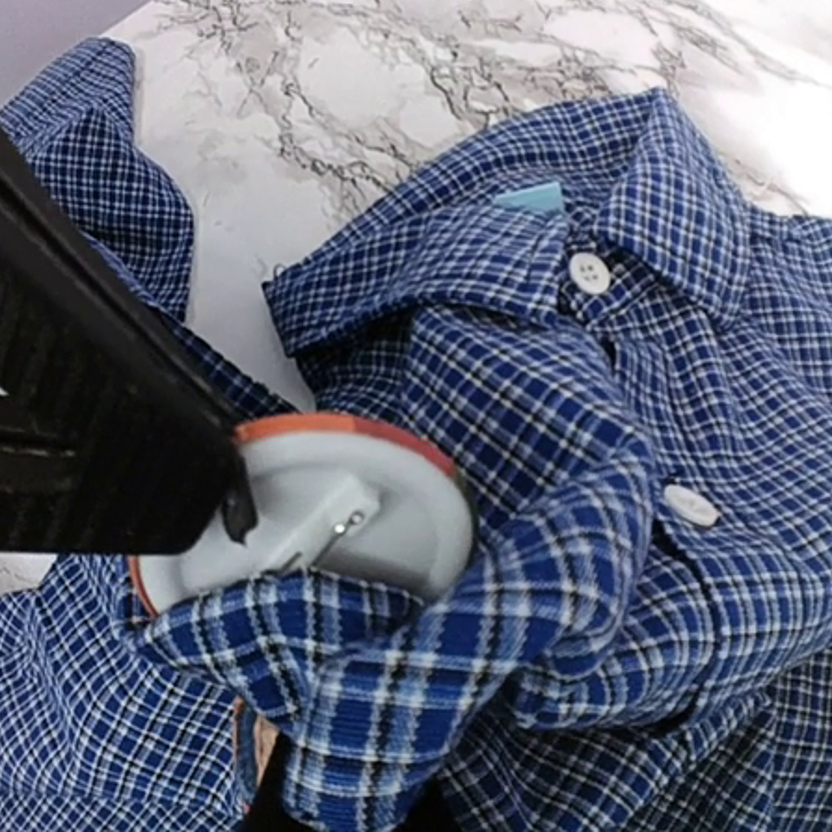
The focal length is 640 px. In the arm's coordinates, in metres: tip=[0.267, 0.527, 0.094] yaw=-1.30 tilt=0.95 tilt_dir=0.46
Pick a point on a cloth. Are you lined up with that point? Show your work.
Cloth: at (631, 665)
Going straight down, the gripper lands at: (332, 707)
Error right in the image ≈ 0.046 m
Error up in the image ≈ 0.003 m
Image right, in the arm's axes = (cos(yaw), sin(yaw)) = (cos(-1.30), sin(-1.30)) = (0.267, -0.964)
Image up, in the arm's axes = (-sin(yaw), cos(yaw)) = (0.964, 0.267)
Move = error right × image right + error up × image up = 0.046 × (0.267, -0.964) + 0.003 × (0.964, 0.267) = (0.015, -0.044) m
Goal = tip + move = (0.267, 0.527) + (0.015, -0.044) = (0.282, 0.483) m
Distance to move = √(0.015² + (-0.044)²) = 0.046 m
Lined up (within 0.02 m)? 0.046 ≥ 0.02, so no
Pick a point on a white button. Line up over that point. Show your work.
White button: at (590, 274)
Going straight down, the gripper lands at: (332, 707)
Error right in the image ≈ 0.062 m
Error up in the image ≈ 0.099 m
Image right, in the arm's axes = (cos(yaw), sin(yaw)) = (cos(-1.30), sin(-1.30)) = (0.267, -0.964)
Image up, in the arm's axes = (-sin(yaw), cos(yaw)) = (0.964, 0.267)
Move = error right × image right + error up × image up = 0.062 × (0.267, -0.964) + 0.099 × (0.964, 0.267) = (0.112, -0.033) m
Goal = tip + move = (0.267, 0.527) + (0.112, -0.033) = (0.379, 0.494) m
Distance to move = √(0.112² + (-0.033)²) = 0.117 m
Lined up to begin with (within 0.02 m)? 0.117 ≥ 0.02, so no
